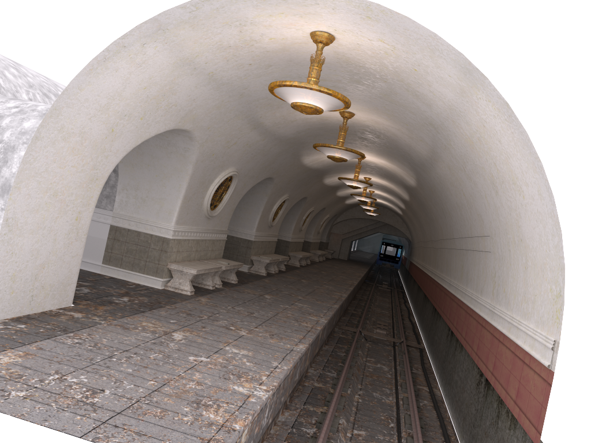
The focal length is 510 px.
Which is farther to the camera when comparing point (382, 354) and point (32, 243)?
point (382, 354)

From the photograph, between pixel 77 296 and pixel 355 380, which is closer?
pixel 77 296

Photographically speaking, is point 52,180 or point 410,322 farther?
point 410,322

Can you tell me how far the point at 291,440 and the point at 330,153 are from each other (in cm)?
505

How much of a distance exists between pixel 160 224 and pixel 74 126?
4.01 m

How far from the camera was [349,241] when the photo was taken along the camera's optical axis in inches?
1418

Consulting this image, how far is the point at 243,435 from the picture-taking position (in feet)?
14.2

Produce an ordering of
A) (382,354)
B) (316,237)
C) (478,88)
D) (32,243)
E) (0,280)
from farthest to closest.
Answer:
1. (316,237)
2. (382,354)
3. (32,243)
4. (0,280)
5. (478,88)

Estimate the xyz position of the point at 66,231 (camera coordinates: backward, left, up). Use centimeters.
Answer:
(-655, 293, -12)

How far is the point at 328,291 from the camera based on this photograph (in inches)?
599

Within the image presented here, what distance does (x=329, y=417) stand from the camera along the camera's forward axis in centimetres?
716

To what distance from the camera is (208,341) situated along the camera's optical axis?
669 centimetres

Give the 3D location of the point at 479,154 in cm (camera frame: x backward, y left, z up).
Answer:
(-647, -232, 84)

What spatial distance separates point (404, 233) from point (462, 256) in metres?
22.6

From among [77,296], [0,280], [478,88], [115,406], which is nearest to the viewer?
[115,406]

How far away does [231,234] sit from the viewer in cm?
1574

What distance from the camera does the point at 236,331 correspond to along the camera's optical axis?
7597 millimetres

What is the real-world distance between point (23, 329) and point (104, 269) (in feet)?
14.5

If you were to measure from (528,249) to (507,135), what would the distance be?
1318mm

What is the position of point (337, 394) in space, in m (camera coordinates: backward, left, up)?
(-8.26, -0.68, -2.79)

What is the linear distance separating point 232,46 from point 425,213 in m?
11.8

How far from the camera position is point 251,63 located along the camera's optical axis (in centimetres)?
701

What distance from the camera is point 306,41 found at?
20.9 ft
